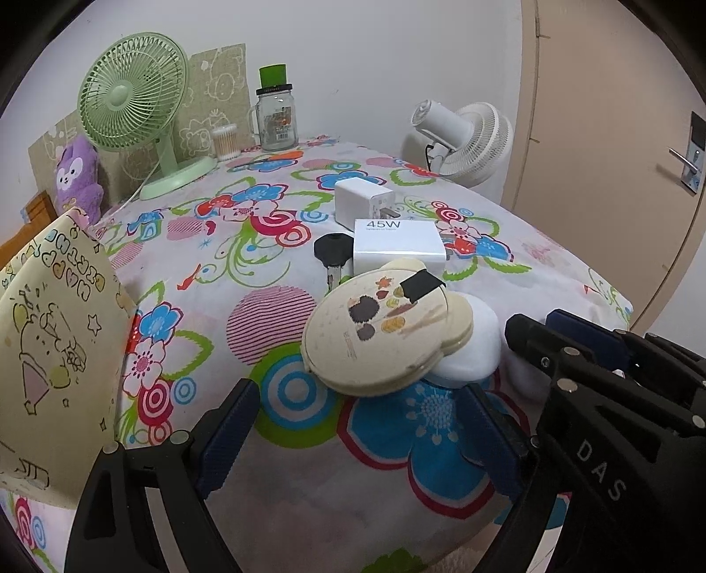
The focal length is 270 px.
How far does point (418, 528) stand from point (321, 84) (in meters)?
0.78

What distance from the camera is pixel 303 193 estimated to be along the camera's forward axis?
278 millimetres

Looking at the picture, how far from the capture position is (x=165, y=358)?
0.13 m

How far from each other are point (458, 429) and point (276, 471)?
79mm

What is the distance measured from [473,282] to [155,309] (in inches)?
8.97

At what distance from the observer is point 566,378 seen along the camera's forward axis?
0.206 feet

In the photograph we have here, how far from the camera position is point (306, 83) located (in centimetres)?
48.3

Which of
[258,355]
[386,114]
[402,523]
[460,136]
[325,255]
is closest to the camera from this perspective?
[402,523]

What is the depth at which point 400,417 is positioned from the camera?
11.1cm

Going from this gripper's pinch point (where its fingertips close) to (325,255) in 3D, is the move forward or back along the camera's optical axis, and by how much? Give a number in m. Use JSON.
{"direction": "forward", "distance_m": 0.059}

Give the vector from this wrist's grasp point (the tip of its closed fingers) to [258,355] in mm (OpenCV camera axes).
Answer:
(-50, -10, 4)

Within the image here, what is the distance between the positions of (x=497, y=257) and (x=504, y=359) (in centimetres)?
9.8

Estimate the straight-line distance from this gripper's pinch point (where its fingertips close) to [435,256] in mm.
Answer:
83

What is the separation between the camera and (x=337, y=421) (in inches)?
4.34

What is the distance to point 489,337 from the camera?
0.11m

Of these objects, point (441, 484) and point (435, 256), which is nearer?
point (441, 484)

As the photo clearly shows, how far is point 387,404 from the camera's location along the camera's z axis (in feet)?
0.38

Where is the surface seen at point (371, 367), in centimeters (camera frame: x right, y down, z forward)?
(0.6, 2.3, 10.5)

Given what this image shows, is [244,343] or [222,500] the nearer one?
[222,500]

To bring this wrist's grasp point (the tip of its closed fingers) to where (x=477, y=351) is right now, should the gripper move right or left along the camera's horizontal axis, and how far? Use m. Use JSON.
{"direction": "right", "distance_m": 0.054}

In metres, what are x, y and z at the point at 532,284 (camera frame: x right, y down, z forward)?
(0.126, -0.017, 0.164)

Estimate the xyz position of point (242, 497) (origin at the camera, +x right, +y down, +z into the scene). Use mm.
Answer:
(-47, 78, 84)

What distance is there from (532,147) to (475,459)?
122.1 cm

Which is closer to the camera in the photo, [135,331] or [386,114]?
[135,331]

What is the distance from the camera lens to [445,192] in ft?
0.91

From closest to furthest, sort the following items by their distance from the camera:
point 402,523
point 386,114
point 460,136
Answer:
point 402,523, point 460,136, point 386,114

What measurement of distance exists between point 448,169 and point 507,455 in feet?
2.47
